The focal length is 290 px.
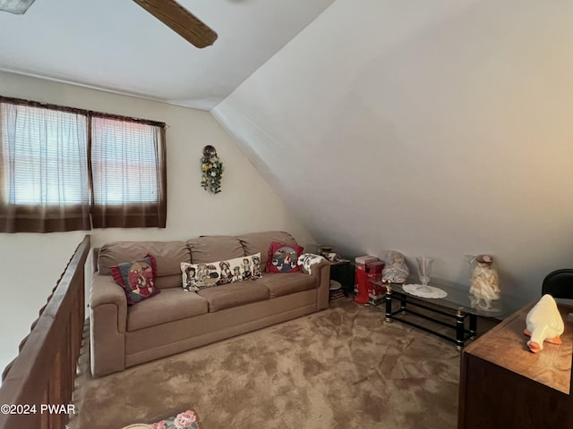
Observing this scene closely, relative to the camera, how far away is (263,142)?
3.33 metres

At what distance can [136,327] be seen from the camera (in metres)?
2.27

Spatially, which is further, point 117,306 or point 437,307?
point 437,307

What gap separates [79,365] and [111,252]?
988mm

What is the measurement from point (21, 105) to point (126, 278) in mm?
1786

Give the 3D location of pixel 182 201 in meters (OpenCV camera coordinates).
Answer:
(-1.28, -0.16, 3.49)

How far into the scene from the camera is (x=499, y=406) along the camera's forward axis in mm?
1288

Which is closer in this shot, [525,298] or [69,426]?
[69,426]

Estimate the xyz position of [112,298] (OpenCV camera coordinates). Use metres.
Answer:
(-1.32, 0.63, 2.16)

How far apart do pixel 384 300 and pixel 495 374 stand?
2.54 meters

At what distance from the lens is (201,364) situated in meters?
2.34

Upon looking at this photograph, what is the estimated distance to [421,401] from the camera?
1.93 m

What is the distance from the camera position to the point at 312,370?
226cm

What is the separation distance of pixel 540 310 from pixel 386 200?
1.55 meters

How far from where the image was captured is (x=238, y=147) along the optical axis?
390 cm

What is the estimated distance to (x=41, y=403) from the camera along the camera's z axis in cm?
84

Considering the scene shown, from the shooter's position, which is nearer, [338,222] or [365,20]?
[365,20]

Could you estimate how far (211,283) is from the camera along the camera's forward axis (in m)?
3.00

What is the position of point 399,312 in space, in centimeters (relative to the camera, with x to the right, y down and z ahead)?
(136, 118, 343)

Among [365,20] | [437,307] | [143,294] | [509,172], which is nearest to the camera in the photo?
[365,20]

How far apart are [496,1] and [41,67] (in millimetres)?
3212

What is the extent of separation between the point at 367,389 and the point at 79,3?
3.05m

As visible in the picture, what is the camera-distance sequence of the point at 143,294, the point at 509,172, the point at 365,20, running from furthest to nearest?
the point at 143,294 > the point at 509,172 > the point at 365,20
